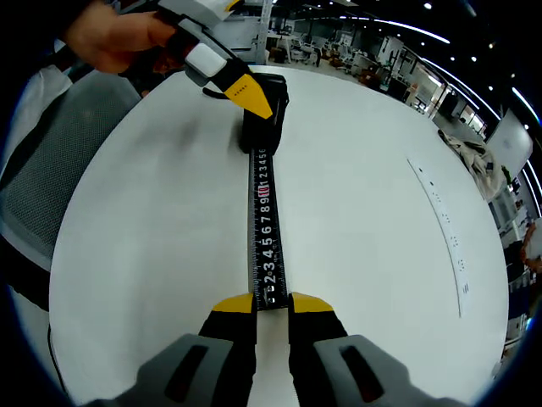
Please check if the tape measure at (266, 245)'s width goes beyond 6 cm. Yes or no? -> No.
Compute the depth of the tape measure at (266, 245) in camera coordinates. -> ~13 cm.
